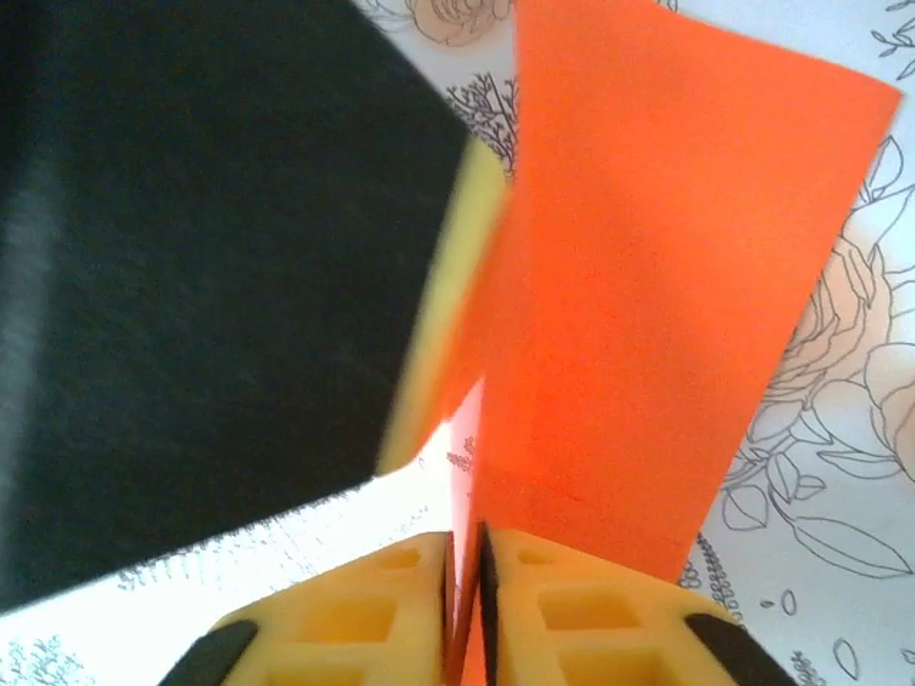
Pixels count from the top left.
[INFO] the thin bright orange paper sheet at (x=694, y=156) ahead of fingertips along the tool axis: 5.6 centimeters.
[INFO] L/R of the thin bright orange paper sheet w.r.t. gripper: Right.
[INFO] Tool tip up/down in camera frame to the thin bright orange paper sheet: Up.
